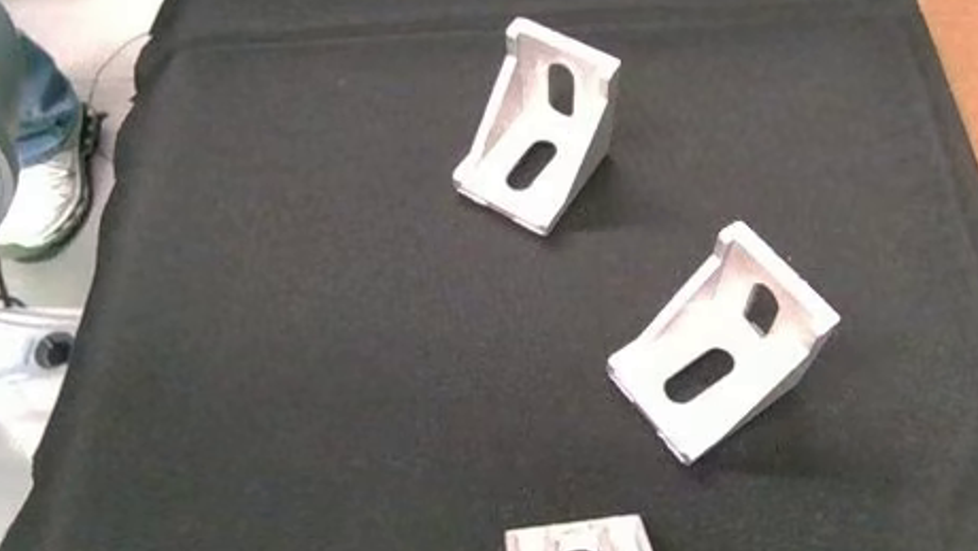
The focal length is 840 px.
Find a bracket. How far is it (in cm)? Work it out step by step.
Position in the image: (541, 141)
Edge pixels: (510, 216), (575, 40)
Span in the image = √((575 − 510)² + (216 − 40)²) = 188 px
Actual span ≈ 5.5 cm
Distance = focal length × actual span / span in the image = 840 × 5.5 / 188 = 24.6 cm
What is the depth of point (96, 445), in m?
0.24
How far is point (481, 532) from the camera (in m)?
0.22
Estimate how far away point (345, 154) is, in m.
0.28
